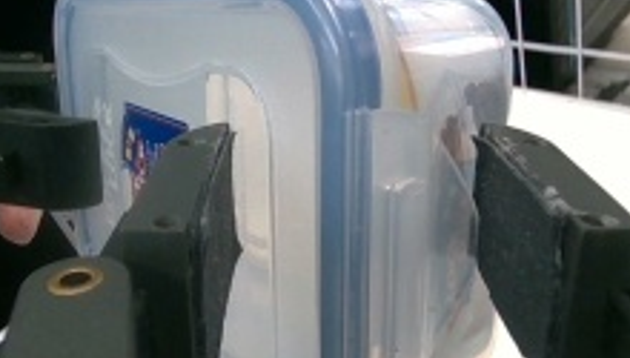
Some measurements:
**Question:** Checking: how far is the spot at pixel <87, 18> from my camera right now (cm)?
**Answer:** Approx. 17.0 cm.

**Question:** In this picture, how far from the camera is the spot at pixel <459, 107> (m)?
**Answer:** Approx. 0.101 m.

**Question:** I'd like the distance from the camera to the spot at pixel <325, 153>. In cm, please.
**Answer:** Approx. 8.8 cm.

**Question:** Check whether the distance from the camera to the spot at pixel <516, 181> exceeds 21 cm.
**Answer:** No.

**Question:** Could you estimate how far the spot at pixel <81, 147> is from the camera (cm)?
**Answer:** Approx. 14.8 cm.

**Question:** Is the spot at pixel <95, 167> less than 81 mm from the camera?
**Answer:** No.

